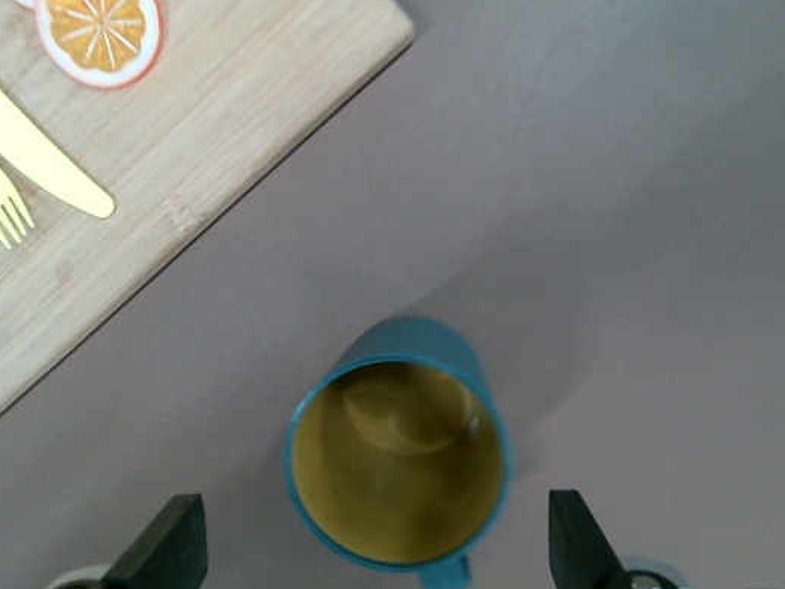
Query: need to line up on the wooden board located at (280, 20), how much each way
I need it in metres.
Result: 0.051 m left, then 0.171 m up
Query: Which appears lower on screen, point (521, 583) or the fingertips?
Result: Point (521, 583)
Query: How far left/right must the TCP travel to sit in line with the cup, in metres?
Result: 0.003 m right
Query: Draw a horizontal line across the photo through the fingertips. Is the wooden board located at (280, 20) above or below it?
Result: Above
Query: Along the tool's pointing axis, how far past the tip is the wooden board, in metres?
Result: About 0.125 m
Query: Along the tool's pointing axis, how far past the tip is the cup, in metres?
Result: About 0.134 m
